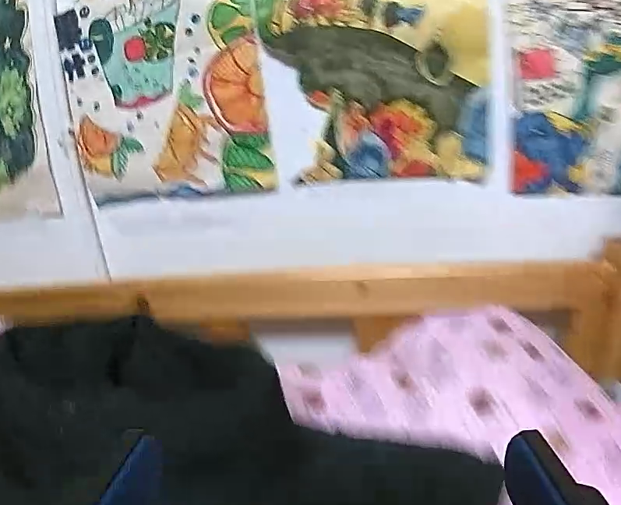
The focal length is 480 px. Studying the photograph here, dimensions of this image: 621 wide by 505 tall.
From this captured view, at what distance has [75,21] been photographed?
497 mm

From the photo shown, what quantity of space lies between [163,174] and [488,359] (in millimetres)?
435

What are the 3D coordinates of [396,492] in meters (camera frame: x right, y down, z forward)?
(0.050, 0.140, 0.254)

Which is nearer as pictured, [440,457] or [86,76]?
[440,457]

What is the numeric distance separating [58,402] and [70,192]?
15.44 inches

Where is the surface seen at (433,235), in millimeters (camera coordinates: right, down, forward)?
(154, -22, 589)

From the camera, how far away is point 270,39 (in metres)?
0.501

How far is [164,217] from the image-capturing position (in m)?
0.606

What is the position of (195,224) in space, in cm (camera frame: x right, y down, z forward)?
(-14.8, -3.8, 60.7)

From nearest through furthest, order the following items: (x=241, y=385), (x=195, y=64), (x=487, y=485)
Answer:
(x=487, y=485)
(x=241, y=385)
(x=195, y=64)

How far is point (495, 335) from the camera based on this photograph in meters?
0.411

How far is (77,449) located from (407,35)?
50.2cm

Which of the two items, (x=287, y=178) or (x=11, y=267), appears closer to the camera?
(x=287, y=178)

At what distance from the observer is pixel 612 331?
516 mm

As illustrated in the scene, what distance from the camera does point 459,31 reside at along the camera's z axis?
47.8 cm

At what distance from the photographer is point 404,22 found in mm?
481

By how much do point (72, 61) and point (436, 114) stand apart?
0.451 meters

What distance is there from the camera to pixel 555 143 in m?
0.521

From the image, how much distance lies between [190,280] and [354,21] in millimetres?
357

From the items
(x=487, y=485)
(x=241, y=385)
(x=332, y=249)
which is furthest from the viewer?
(x=332, y=249)

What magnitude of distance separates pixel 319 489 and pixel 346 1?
47.1 centimetres

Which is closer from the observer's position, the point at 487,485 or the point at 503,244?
the point at 487,485

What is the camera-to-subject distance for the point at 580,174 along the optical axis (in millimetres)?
533
